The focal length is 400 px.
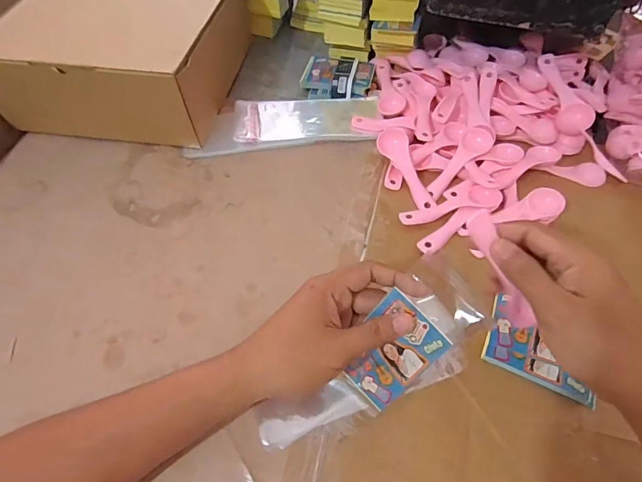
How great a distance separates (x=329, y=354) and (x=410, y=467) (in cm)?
12.8

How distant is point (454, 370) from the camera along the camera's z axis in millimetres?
352

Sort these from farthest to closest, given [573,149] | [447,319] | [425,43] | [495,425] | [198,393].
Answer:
[425,43]
[573,149]
[447,319]
[495,425]
[198,393]

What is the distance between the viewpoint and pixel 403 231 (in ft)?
1.405

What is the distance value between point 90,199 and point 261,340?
0.312 m

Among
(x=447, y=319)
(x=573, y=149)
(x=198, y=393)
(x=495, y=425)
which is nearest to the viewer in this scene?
(x=198, y=393)

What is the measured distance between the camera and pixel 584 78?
57.0 centimetres

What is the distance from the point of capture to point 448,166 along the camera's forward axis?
1.517 feet

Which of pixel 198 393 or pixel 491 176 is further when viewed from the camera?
pixel 491 176

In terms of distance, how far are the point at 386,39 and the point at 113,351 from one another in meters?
0.511

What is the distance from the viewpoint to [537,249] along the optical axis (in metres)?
0.283

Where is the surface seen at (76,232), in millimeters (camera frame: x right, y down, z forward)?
(-274, -9, 454)

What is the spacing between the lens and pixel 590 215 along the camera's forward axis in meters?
0.468

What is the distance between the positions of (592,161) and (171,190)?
0.506 metres

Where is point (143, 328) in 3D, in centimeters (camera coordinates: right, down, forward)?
(-17.0, 8.4, 38.6)

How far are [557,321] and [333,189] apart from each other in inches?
10.85

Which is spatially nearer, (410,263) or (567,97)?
(410,263)

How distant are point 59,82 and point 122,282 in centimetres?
23.1

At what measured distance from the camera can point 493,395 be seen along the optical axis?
0.344 m

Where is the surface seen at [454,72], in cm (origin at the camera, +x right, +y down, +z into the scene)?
(17.7, -22.3, 52.3)

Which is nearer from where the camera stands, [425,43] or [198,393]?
[198,393]

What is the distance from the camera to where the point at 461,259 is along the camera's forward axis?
401mm

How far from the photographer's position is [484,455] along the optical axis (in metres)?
0.324
